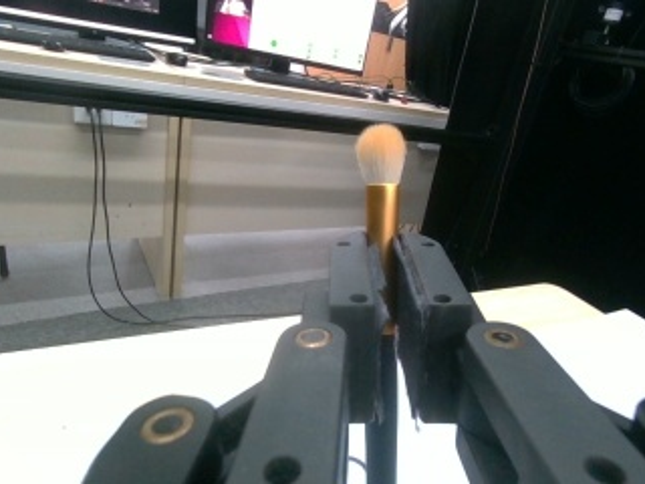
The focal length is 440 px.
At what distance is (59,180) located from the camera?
1159mm

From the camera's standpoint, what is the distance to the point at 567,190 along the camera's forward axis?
4.318 ft

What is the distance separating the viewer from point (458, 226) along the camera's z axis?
1.455 meters

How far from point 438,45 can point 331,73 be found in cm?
48.7

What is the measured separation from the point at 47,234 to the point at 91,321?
0.952ft

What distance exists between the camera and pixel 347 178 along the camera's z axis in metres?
1.672

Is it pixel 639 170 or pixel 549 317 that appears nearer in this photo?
pixel 549 317

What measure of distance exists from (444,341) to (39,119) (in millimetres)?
1263

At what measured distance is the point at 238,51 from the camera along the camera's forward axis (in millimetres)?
1558

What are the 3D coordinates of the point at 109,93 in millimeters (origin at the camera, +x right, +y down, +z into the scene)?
(-388, -271, 813)

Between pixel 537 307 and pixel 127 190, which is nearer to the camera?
pixel 537 307

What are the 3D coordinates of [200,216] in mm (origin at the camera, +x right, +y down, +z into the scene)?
(-397, -82, 1449)

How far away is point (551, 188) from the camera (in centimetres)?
136.7

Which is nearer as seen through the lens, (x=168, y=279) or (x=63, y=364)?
(x=63, y=364)

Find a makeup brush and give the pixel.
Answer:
[381,166]

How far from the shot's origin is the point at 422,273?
87 mm

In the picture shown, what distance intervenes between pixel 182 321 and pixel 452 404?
1438 millimetres

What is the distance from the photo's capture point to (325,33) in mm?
1638
